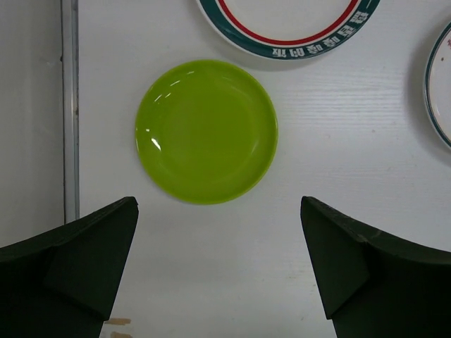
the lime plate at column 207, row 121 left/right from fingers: Left: 1.5 cm.
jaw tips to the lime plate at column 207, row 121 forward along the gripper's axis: 15.2 cm.
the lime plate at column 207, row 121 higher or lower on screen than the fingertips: Higher.
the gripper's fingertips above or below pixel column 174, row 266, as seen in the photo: Above.
